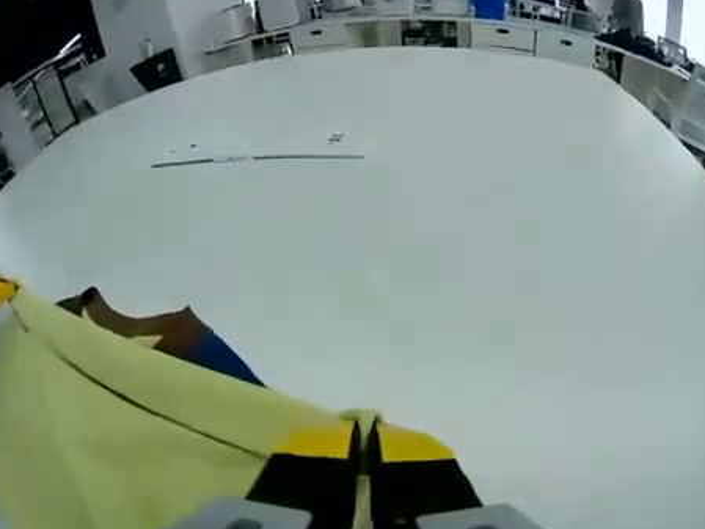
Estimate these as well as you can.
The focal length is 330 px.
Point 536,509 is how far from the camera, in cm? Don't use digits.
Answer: nine centimetres
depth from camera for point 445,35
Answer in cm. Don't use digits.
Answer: three hundred seventy-four centimetres
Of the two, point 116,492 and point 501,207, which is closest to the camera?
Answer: point 116,492
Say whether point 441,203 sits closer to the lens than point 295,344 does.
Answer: nope
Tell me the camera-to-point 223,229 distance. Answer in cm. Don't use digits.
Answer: twenty-four centimetres
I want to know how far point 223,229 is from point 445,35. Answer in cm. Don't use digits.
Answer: four hundred ninety-eight centimetres
